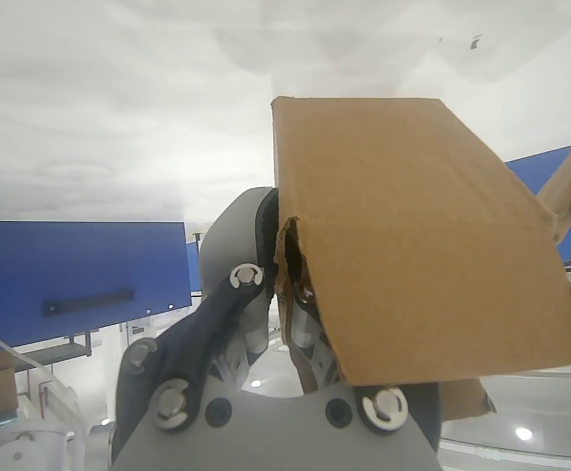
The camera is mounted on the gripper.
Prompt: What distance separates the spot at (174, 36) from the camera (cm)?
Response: It's roughly 11.4 centimetres from the lens.

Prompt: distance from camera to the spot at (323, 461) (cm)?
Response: Close to 5.3 centimetres.

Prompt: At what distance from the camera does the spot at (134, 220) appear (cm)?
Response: Roughly 47.9 centimetres.

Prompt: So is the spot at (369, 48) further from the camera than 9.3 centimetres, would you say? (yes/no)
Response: yes

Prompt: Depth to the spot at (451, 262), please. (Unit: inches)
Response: It's about 3.0 inches away.

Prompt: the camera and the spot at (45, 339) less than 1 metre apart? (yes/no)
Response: yes

